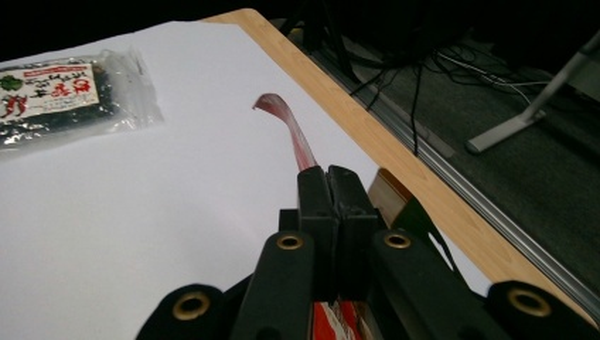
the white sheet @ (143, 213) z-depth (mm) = 361
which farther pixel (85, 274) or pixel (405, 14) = pixel (405, 14)
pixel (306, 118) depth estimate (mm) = 472
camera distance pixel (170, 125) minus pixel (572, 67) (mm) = -763
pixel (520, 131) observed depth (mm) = 1463
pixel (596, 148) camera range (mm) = 1433
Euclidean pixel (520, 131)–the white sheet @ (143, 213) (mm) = 1675
